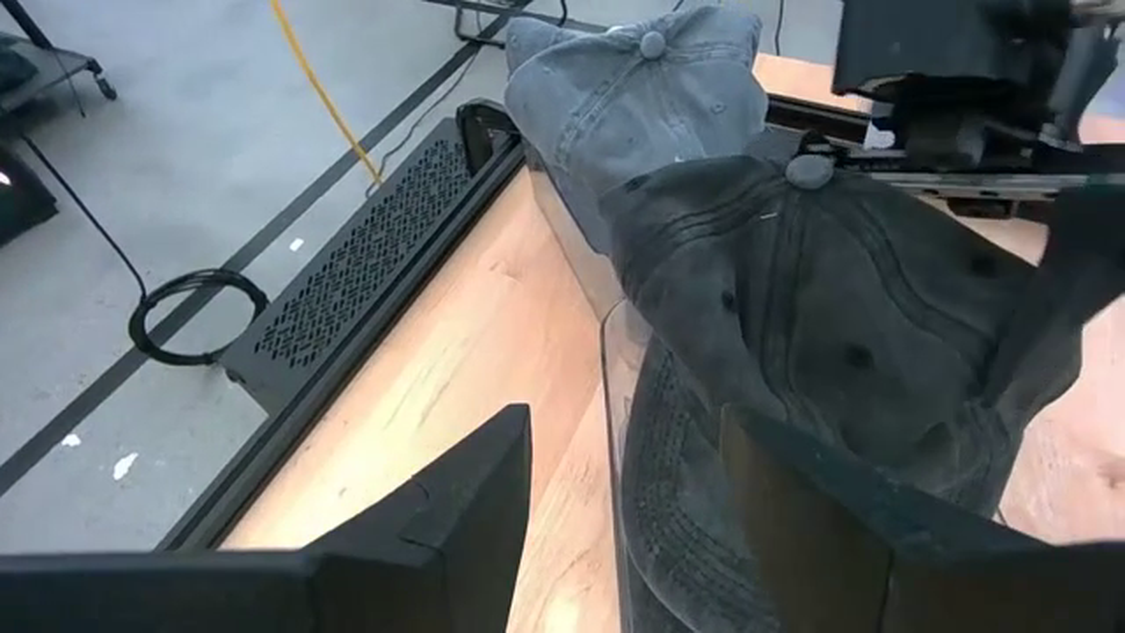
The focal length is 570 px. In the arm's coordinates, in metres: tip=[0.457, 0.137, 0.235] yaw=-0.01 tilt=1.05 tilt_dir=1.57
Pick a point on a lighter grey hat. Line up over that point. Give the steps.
Lighter grey hat: at (642, 97)
Spot straight below the gripper: below the picture
Offset right in the picture: about 0.034 m
Offset up in the picture: about 0.279 m
Picture right, in the arm's axes = (cos(yaw), sin(yaw)) = (cos(-0.01), sin(-0.01)) = (1.000, -0.010)
Picture up, in the arm's axes = (-sin(yaw), cos(yaw)) = (0.010, 1.000)
Move = offset right * picture right + offset up * picture up = 0.034 * (1.000, -0.010) + 0.279 * (0.010, 1.000) = (0.037, 0.279) m
New position = tip + move = (0.457, 0.137) + (0.037, 0.279) = (0.494, 0.416) m
Distance to move = sqrt(0.037^2 + 0.279^2) = 0.281 m
Already lined up (within 0.02 m)? 0.281 >= 0.02, so no
